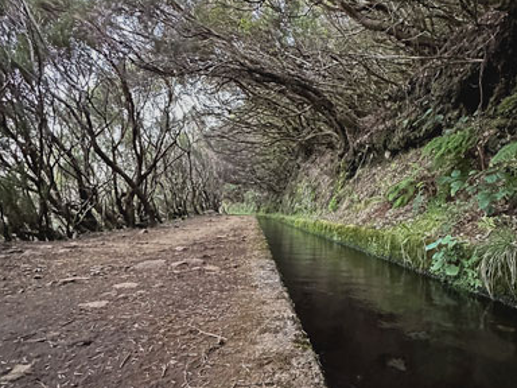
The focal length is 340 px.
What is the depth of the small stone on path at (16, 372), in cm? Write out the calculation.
Edges: (0, 380), (32, 365)
True span ≈ 12.0 cm
Apparent span = √((32 - 0)² + (380 - 365)²) = 35 px
Depth = focal length × true span / apparent span = 340 × 12.0 / 35 = 116.6 cm
